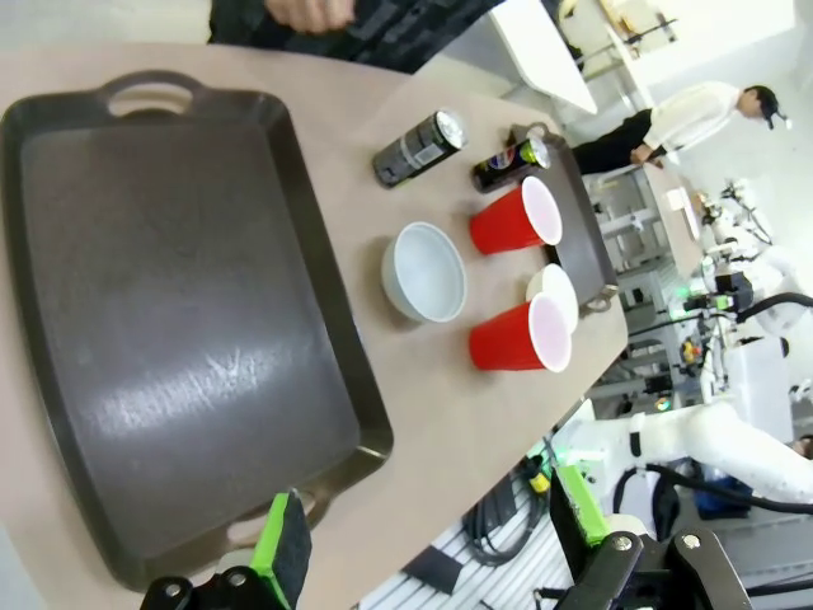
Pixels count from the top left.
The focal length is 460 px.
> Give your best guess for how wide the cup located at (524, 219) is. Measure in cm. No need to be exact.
Approximately 8 centimetres.
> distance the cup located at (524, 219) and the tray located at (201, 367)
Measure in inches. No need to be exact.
Roughly 17 inches in a straight line.
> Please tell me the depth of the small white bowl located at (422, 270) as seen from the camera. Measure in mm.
Looks like 558 millimetres.
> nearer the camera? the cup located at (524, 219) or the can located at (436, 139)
The closer one is the can.
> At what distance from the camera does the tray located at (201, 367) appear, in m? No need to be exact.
Estimated at 0.36 metres.
